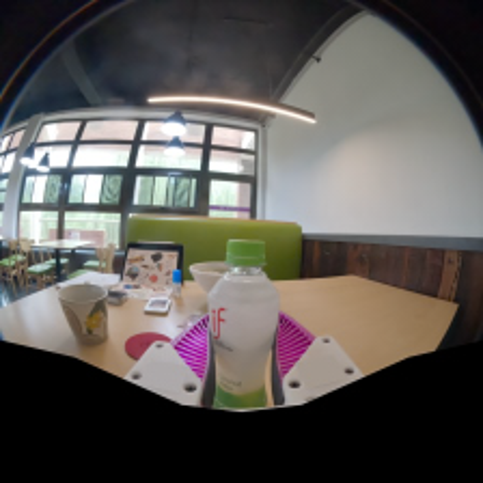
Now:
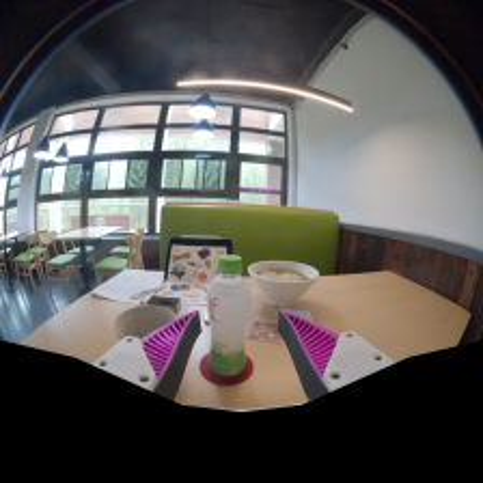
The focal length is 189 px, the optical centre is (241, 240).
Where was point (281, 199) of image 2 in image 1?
[250, 216]
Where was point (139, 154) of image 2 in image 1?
[114, 169]
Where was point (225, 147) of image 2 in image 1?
[197, 165]
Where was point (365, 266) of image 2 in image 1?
[329, 273]
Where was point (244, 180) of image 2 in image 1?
[215, 197]
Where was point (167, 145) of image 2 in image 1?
[141, 162]
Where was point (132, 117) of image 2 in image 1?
[110, 132]
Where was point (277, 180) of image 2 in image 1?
[246, 197]
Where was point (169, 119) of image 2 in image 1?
[145, 136]
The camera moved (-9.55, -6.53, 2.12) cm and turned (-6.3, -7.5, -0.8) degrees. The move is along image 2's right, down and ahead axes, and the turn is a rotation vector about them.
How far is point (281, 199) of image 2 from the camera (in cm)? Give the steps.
Same point in image 1: (250, 216)
Lens distortion: small
Corrected for the turn = (250, 216) rotated by (6.3, 7.5, 0.8) degrees = (276, 194)
Parallax in x = 276 - 281 = -5 px, too small to triangulate
Depth: about 325.4 cm
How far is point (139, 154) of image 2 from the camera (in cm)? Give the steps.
Same point in image 1: (114, 169)
Lens distortion: too large to triangulate
Depth: about 256.4 cm
